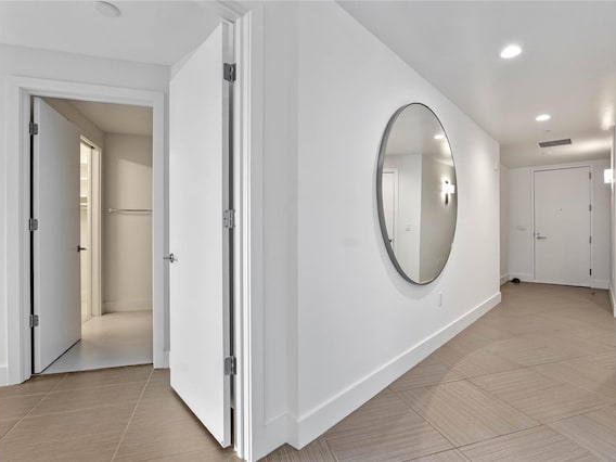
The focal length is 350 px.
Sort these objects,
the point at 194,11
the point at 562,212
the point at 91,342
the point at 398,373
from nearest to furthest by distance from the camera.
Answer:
1. the point at 194,11
2. the point at 398,373
3. the point at 91,342
4. the point at 562,212

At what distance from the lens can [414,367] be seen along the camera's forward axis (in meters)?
2.65

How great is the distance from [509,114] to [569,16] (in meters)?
1.87

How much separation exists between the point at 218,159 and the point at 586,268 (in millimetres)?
7145

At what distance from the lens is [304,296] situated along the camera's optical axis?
1710mm

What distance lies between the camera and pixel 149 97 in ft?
8.88

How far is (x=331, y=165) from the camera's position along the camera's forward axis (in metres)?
1.89

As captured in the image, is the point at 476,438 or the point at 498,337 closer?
the point at 476,438

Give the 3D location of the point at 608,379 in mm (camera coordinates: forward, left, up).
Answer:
(2399, -2135, -1049)

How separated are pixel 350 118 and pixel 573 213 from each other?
6301 millimetres

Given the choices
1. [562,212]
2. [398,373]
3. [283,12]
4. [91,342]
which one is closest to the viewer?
[283,12]

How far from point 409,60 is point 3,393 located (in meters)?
3.58

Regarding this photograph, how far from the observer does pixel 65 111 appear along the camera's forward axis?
10.8 feet

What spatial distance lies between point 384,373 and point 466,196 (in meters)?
2.27

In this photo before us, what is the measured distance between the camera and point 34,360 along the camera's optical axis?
260cm

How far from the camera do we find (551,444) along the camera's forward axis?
1.69m

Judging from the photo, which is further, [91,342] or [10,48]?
[91,342]

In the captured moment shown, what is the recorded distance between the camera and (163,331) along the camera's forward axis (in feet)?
8.86

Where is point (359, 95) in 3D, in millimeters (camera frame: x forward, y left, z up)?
(2108, -316, 822)

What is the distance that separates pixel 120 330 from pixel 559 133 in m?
5.78

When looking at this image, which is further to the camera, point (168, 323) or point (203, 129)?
point (168, 323)

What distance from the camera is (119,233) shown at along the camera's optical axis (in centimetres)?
456

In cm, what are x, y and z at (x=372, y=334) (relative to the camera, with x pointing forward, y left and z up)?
(219, -41, -66)
